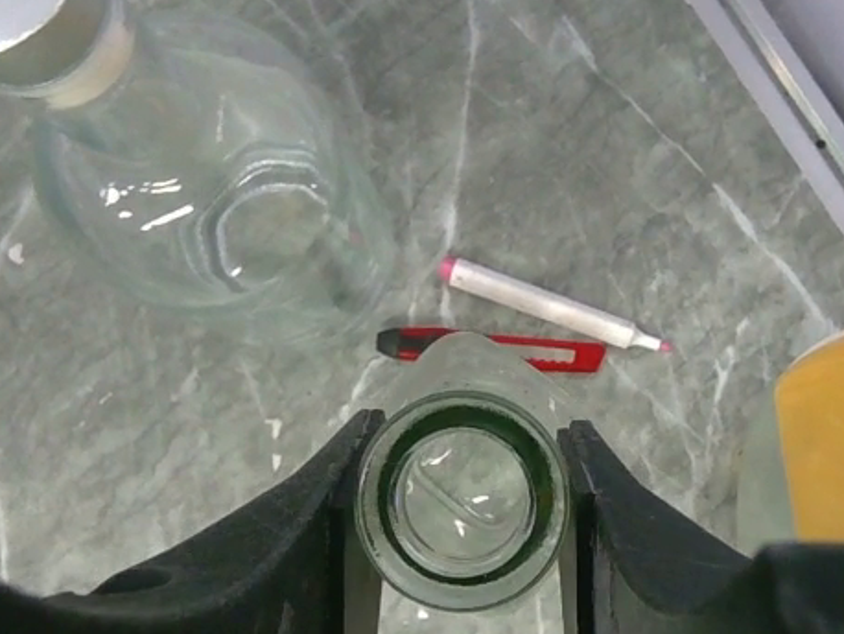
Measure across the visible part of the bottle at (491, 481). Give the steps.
Real size ≈ 3.0 cm
Opposite edges: (369, 444), (568, 505)
Size in the image = √((568 − 369)² + (505 − 444)²) = 208 px
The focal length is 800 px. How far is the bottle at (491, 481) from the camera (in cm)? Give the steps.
Distance = focal length × real size / size in the image = 800 × 3.0 / 208 = 11.5 cm
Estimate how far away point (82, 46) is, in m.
0.152
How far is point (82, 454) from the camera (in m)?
0.361
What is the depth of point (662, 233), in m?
0.376
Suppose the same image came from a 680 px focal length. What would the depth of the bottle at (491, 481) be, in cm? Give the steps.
Distance = focal length × real size / size in the image = 680 × 3.0 / 208 = 9.8 cm
